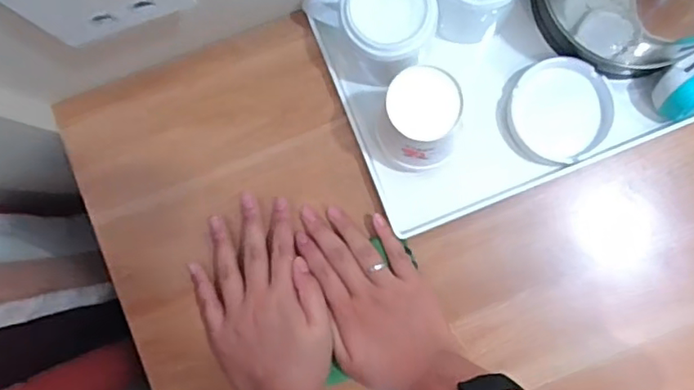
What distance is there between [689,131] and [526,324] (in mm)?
219

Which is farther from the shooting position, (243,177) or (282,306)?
(243,177)

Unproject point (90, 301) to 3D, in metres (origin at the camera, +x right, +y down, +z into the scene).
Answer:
(-0.222, 0.093, 0.557)

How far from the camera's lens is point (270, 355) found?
0.460 metres

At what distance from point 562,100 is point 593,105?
0.028 metres

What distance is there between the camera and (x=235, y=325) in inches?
18.63

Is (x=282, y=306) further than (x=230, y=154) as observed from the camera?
No

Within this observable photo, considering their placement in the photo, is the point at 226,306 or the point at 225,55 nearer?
the point at 226,306

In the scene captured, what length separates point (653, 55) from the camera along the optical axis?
1.486ft

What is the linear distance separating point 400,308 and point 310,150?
6.12 inches

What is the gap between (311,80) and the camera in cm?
52.3

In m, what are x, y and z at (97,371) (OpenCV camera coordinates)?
(-0.193, 0.139, 0.501)

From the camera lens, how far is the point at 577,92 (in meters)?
0.480

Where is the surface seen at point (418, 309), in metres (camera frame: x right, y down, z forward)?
(0.057, 0.089, 0.465)

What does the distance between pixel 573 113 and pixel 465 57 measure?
0.105 meters

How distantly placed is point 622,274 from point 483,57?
222mm

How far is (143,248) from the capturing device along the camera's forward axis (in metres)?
0.511

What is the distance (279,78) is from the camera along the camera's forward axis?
528 mm

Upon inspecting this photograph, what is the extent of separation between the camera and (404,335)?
1.503 feet

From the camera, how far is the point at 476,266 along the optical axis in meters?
0.504

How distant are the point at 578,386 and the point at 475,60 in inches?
11.50
